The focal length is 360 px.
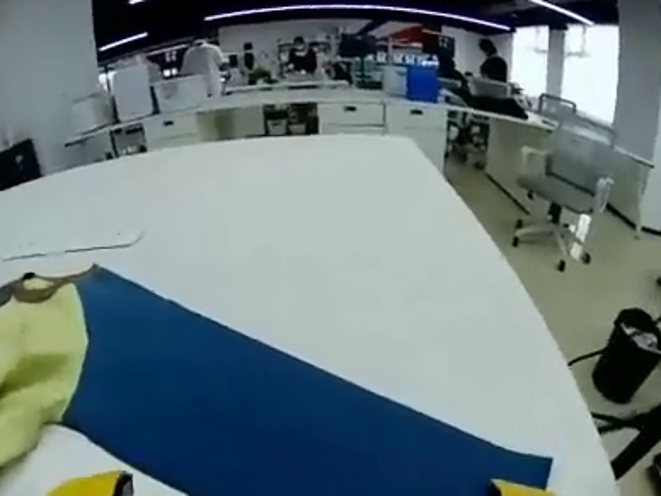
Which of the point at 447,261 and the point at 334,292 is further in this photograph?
the point at 447,261

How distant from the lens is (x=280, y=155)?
2.493 ft

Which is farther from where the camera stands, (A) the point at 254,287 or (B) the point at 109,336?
(A) the point at 254,287

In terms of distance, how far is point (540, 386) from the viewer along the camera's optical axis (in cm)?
22.1

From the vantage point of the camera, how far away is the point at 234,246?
0.403 m

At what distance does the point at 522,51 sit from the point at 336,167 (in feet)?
21.295

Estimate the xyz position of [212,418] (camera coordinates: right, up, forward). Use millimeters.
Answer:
(-74, -105, 198)

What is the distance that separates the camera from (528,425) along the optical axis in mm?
192

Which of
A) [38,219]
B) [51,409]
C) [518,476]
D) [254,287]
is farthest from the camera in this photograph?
[38,219]

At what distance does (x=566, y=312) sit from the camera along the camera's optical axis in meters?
1.527

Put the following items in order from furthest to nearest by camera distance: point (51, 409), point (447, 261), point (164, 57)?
point (164, 57)
point (447, 261)
point (51, 409)

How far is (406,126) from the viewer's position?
2173 millimetres

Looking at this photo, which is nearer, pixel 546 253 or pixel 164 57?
pixel 546 253

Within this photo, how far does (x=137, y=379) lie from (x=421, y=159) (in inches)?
26.76

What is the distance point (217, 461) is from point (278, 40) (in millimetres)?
6886

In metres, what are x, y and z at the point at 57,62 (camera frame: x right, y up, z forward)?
(-2.221, 1.758, 2.124)

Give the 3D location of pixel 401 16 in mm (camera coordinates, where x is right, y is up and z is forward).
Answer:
(1344, 4309, 5531)

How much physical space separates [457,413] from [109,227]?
1.705 ft

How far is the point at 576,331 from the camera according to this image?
140.9cm

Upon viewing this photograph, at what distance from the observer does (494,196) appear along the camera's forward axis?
2.873m

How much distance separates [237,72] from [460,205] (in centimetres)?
564.0

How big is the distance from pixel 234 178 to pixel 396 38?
6433mm

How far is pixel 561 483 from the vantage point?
152 millimetres
